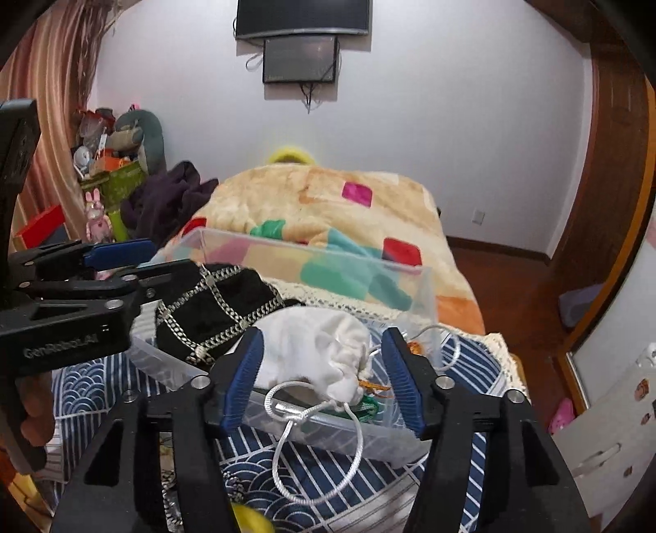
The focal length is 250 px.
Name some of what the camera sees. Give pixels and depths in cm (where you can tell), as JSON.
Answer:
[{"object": "blue wave-patterned cloth", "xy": [287, 472], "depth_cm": 13.7}, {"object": "white cabinet", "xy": [607, 431]}, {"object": "clear plastic bin", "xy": [427, 287]}, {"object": "white drawstring pouch", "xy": [320, 353], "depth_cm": 13.9}]

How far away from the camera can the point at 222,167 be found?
1437 mm

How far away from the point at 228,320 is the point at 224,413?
135 millimetres

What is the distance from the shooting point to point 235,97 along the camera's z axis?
1.160 m

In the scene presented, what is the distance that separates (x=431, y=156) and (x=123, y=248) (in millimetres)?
1549

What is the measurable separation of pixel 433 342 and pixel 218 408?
13.8 cm

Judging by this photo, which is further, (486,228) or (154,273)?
(486,228)

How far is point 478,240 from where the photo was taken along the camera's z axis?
1.574m

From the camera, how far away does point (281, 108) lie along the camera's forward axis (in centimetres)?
120.4

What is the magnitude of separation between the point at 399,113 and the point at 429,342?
4.643 feet

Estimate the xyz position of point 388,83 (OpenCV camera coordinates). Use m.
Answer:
(0.368, -1.027, 1.057)

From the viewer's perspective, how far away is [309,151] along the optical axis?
135.8cm

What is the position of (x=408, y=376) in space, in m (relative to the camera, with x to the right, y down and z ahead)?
(0.032, 0.037, 0.082)

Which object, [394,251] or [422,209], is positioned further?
[422,209]

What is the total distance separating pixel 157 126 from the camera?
1.186m

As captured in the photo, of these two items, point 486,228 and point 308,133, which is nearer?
point 308,133

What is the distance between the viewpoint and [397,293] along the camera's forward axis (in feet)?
0.811

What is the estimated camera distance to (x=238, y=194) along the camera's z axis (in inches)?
26.77
